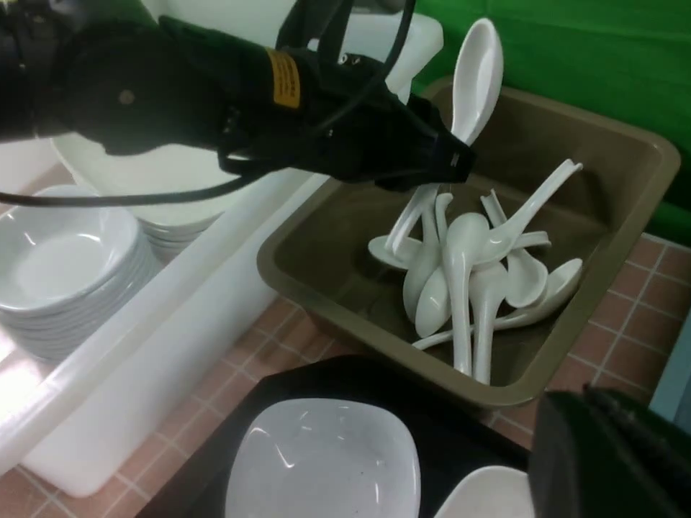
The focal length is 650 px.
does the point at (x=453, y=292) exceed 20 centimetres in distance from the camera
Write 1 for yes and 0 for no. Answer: 1
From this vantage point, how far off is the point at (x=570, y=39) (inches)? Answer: 21.2 inches.
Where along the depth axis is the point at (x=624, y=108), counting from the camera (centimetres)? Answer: 55.2 centimetres.
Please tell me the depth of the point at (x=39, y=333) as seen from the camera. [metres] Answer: 0.485 metres.
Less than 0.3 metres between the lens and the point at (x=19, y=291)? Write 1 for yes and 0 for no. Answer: 0
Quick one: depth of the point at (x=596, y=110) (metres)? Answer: 0.568 metres.
